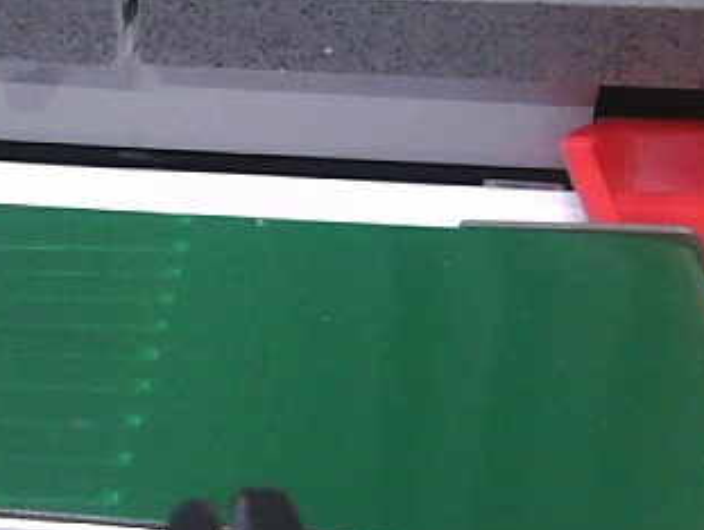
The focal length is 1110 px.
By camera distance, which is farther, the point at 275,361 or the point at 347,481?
the point at 275,361

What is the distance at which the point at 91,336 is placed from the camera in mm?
313

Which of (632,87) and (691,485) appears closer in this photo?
(691,485)

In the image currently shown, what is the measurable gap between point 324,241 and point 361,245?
0.039ft

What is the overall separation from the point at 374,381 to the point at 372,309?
1.40 inches

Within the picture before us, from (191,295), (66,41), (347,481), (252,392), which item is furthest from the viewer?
(66,41)

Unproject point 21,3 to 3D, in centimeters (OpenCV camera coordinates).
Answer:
(-15.4, -12.2, 50.8)

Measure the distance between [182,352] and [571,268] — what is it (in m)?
0.128

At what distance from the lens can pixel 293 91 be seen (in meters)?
0.543

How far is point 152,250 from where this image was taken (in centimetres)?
35.5

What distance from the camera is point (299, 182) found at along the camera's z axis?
55.5 cm

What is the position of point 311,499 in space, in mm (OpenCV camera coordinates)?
(-10, 55, 261)

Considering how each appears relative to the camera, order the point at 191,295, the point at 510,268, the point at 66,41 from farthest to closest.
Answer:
1. the point at 66,41
2. the point at 510,268
3. the point at 191,295

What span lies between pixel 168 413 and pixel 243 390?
22 mm

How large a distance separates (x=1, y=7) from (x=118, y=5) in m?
0.057

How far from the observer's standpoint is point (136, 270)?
344mm

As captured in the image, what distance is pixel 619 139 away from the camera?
543 millimetres

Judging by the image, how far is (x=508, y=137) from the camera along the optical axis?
55.5 centimetres

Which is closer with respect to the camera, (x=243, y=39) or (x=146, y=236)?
(x=146, y=236)

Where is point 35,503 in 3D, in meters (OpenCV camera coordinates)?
(-0.074, 0.056, 0.254)

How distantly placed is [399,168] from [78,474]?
1.094ft

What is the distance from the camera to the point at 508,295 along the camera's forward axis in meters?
0.343

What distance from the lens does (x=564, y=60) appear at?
0.519 meters
